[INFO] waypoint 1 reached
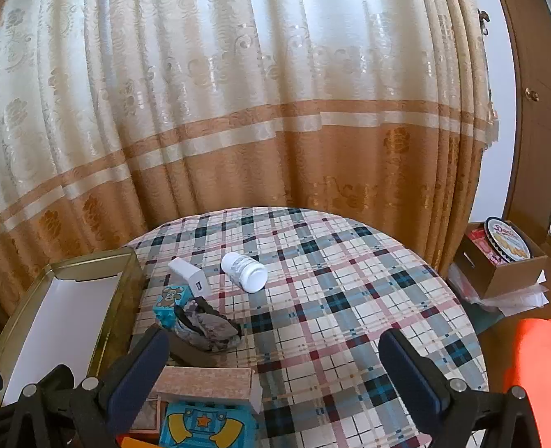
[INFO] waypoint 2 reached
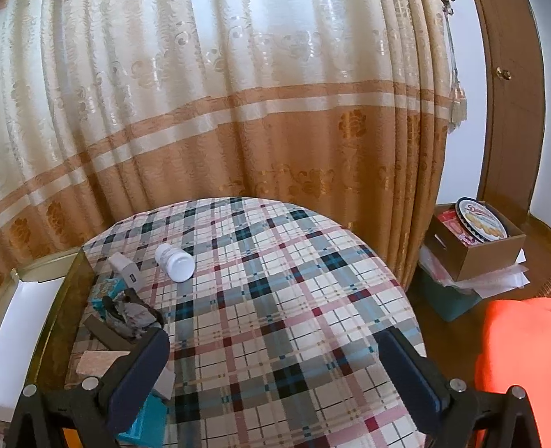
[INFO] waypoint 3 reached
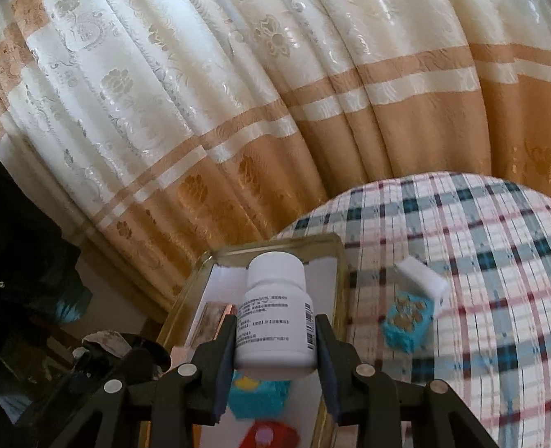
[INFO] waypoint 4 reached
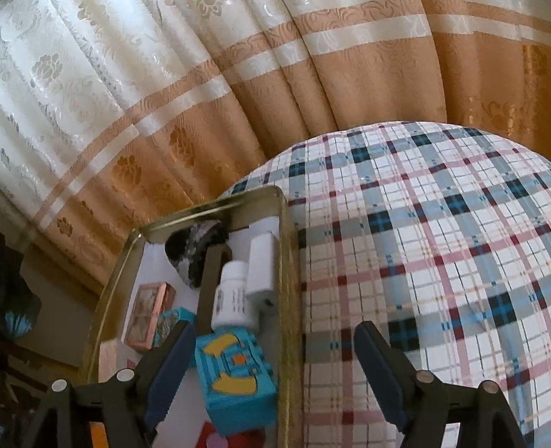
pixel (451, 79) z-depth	289mm
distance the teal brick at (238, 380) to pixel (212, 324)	59mm
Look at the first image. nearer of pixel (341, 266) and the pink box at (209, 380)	The pink box at (209, 380)
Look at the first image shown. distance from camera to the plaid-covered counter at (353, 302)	242mm
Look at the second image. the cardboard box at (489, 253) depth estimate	606mm
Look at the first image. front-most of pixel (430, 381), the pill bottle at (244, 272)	Pixel (430, 381)
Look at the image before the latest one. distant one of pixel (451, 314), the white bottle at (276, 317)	Pixel (451, 314)
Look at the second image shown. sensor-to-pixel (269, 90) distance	519mm
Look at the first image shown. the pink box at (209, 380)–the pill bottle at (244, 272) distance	134mm
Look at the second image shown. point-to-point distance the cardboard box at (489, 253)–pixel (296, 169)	683mm
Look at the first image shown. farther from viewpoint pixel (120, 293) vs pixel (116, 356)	Pixel (120, 293)
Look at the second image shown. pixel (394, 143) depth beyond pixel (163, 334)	453mm
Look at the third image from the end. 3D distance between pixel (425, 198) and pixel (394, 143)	206mm
